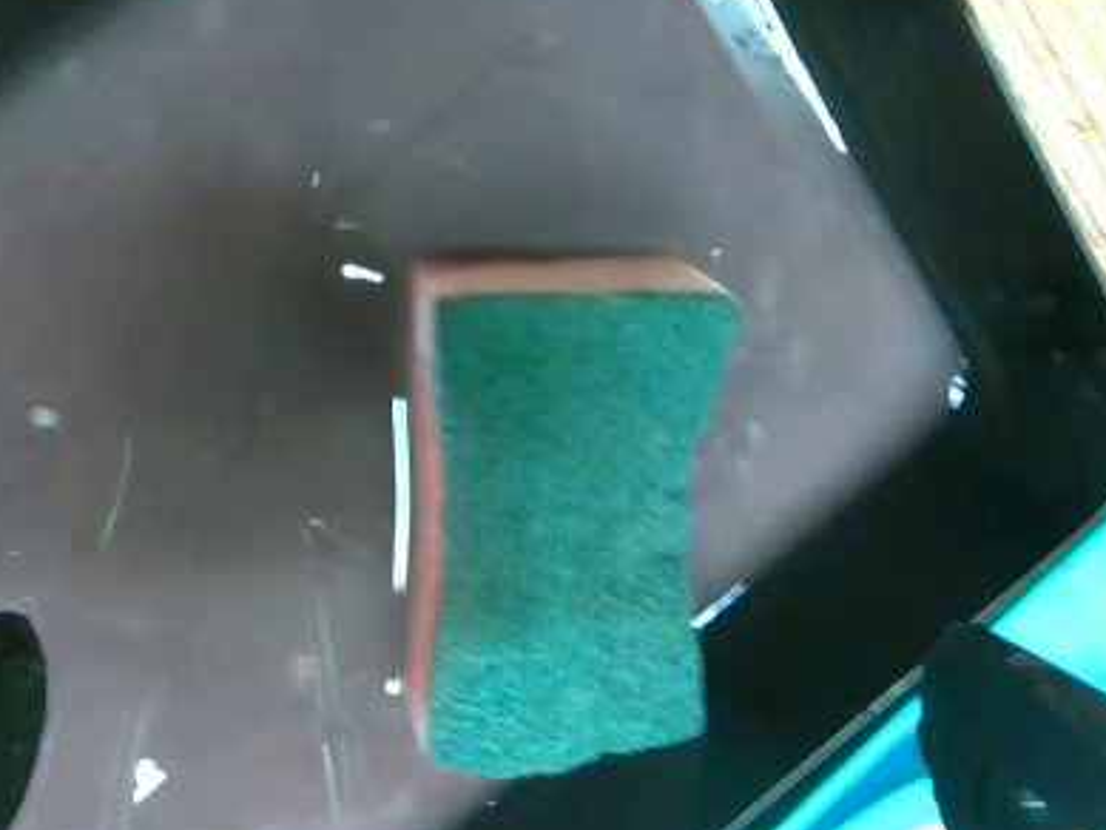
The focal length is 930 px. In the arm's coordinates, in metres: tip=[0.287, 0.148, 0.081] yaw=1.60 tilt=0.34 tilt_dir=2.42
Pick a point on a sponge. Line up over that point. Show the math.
Sponge: at (572, 348)
Going straight down, the gripper lands at: (373, 418)
Gap right in the image ≈ 0.031 m
Gap up in the image ≈ 0.019 m
Image right, in the arm's axes = (cos(yaw), sin(yaw)) = (cos(1.60), sin(1.60)) = (-0.029, 1.000)
Image up, in the arm's axes = (-sin(yaw), cos(yaw)) = (-1.000, -0.029)
Move = gap right * image right + gap up * image up = 0.031 * (-0.029, 1.000) + 0.019 * (-1.000, -0.029) = (-0.020, 0.030) m
Target = tip + move = (0.287, 0.148) + (-0.020, 0.030) = (0.267, 0.178) m
Distance to move = sqrt((-0.020)^2 + 0.030^2) = 0.036 m
Lined up before moving (within 0.02 m)? 0.036 >= 0.02, so no
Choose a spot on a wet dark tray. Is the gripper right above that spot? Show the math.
Wet dark tray: at (35, 268)
Going straight down, the gripper lands at: (373, 418)
Gap right in the image ≈ -0.058 m
Gap up in the image ≈ 0.031 m
Image right, in the arm's axes = (cos(yaw), sin(yaw)) = (cos(1.60), sin(1.60)) = (-0.029, 1.000)
Image up, in the arm's axes = (-sin(yaw), cos(yaw)) = (-1.000, -0.029)
Move = gap right * image right + gap up * image up = -0.058 * (-0.029, 1.000) + 0.031 * (-1.000, -0.029) = (-0.029, -0.059) m
Target = tip + move = (0.287, 0.148) + (-0.029, -0.059) = (0.258, 0.089) m
Distance to move = sqrt((-0.029)^2 + (-0.059)^2) = 0.066 m
Lined up (within 0.02 m)? 0.066 >= 0.02, so no
